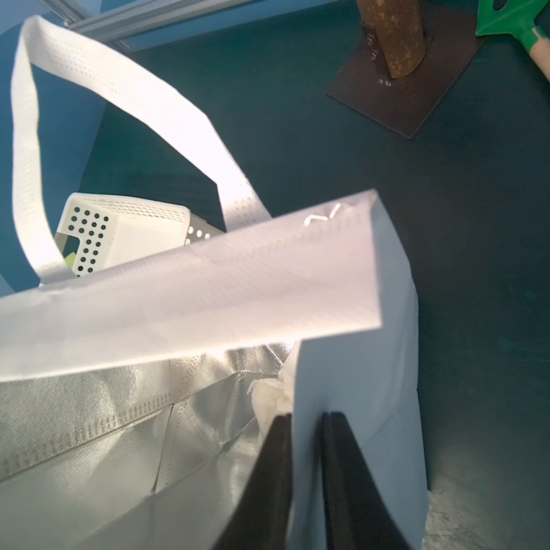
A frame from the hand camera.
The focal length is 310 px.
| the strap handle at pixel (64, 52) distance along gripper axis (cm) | 10 |
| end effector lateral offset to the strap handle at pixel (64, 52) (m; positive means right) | -0.11 |
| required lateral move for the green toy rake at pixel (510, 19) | right |
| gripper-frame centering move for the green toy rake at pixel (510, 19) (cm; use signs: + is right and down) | (21, -15) |
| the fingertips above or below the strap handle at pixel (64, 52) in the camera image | below |
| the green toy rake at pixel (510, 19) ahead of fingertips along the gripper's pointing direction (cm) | 33 |
